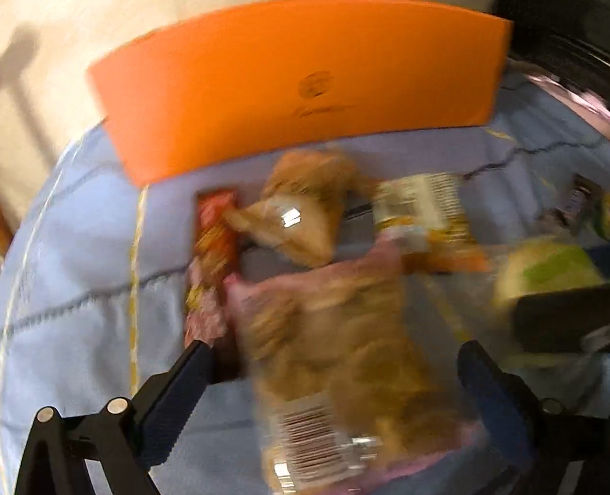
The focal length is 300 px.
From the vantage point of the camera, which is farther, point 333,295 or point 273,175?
point 273,175

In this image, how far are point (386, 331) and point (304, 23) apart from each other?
18.2 centimetres

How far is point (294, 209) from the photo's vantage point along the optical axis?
13.7cm

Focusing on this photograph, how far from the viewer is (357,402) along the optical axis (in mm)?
81

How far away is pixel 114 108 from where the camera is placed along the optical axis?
6.38 inches

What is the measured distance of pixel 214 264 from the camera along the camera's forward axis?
0.139m

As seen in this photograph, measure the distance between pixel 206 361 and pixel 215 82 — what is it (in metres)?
0.169

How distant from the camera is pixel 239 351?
0.114 metres

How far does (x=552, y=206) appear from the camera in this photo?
0.159 m

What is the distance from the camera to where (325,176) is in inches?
5.97

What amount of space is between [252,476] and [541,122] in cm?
42.0

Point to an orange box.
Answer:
(299, 83)

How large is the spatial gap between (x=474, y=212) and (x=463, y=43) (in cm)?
13.9

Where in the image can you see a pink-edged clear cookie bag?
[337,368]

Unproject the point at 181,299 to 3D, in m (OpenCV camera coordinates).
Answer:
(-0.065, 0.026, 0.144)

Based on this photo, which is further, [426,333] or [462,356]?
[426,333]

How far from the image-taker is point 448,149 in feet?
0.684

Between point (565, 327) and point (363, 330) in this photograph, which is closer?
point (565, 327)

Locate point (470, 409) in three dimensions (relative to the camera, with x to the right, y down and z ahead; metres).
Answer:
(0.065, 0.065, 0.093)
